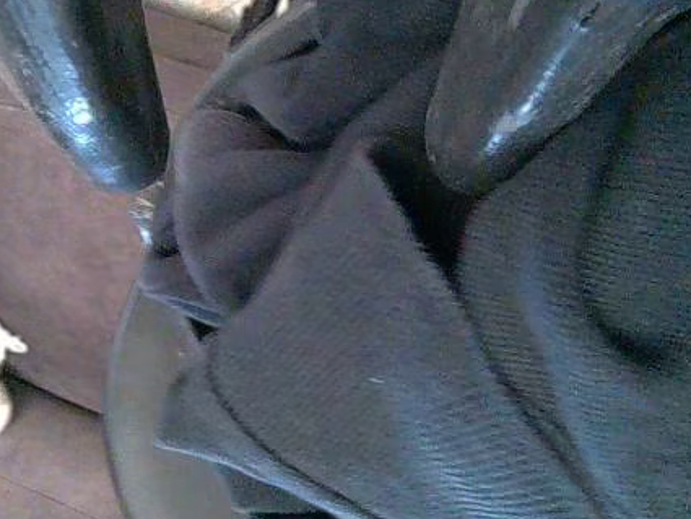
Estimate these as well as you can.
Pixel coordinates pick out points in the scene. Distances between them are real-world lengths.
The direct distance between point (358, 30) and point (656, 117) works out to 6.8cm.
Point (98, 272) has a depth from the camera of 65.1cm.
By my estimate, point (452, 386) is 9.5cm from the camera.
